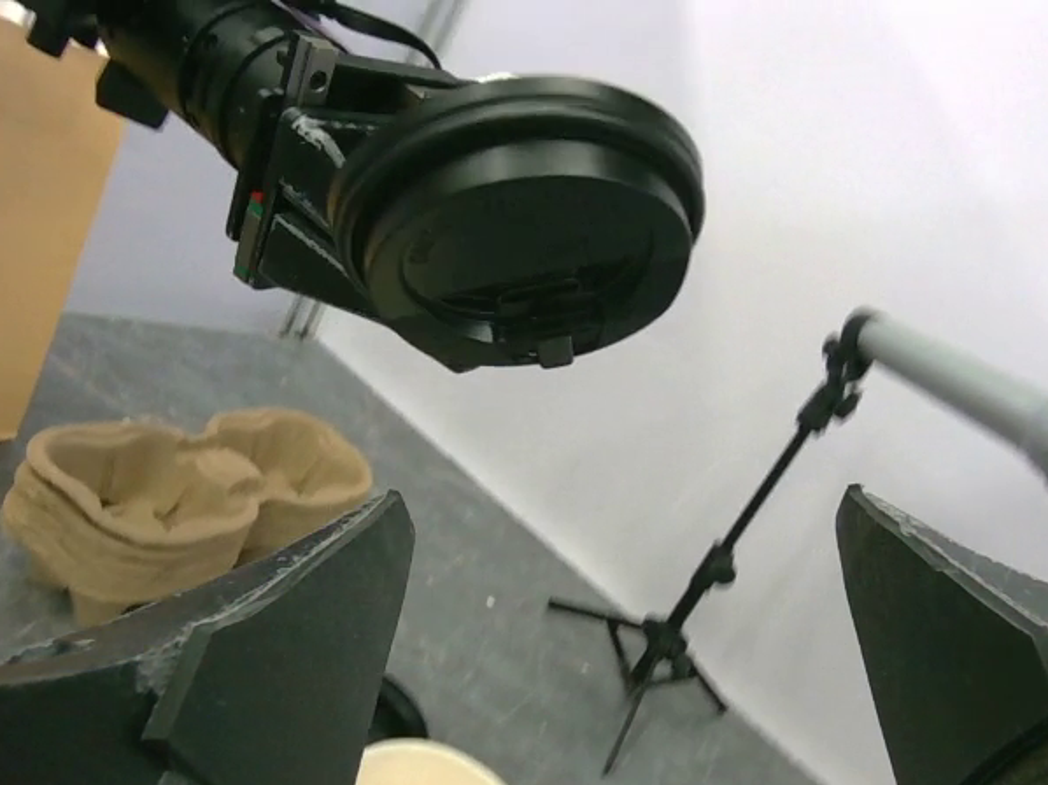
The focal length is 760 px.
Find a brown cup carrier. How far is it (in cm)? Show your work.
Pixel: (183, 500)
Edge pixels: (19, 545), (333, 429)
Apparent size = √((333 − 19)² + (545 − 429)²) = 335 px
Actual size ≈ 21.3 cm
Depth = focal length × actual size / apparent size = 760 × 21.3 / 335 = 48.3 cm
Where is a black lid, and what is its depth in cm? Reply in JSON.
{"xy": [514, 211], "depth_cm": 15.7}
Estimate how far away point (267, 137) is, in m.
0.227
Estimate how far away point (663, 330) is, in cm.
79.2
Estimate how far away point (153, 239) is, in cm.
80.9
